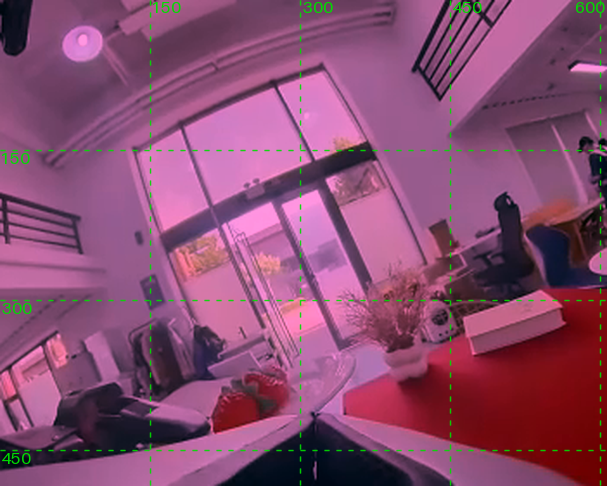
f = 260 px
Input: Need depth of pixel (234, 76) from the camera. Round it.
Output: 4.0 meters
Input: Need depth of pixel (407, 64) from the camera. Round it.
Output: 4.0 meters
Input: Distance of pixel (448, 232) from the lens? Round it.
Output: 3.1 meters
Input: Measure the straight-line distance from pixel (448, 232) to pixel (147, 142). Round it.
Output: 4.9 meters
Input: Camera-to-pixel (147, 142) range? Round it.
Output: 4.2 meters
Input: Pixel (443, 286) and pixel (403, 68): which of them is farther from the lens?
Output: pixel (403, 68)
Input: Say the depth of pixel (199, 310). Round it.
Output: 3.7 meters
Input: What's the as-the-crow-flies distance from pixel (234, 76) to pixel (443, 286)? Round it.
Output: 4.3 meters
